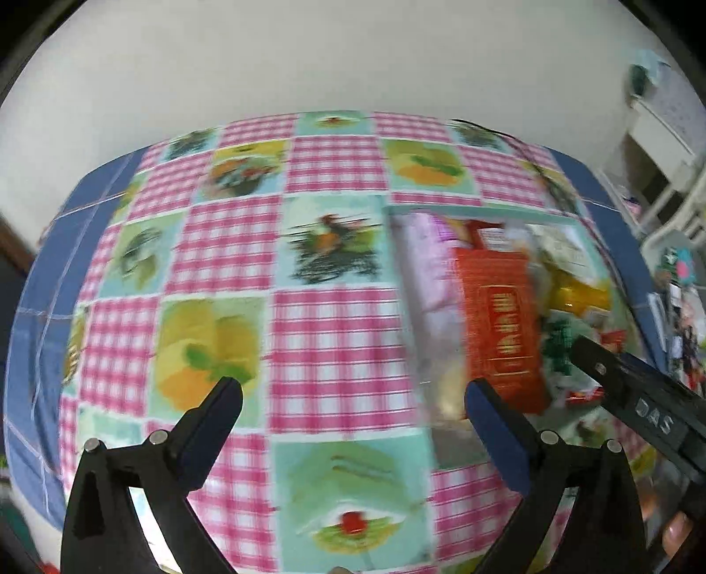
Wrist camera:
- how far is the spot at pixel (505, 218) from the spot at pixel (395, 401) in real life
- roughly 23.9 centimeters
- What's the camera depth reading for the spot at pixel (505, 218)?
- The spot at pixel (505, 218) sits about 27.0 centimeters away.
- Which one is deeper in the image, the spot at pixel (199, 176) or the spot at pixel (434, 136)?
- That would be the spot at pixel (434, 136).
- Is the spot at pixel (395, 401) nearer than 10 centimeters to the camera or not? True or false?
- False
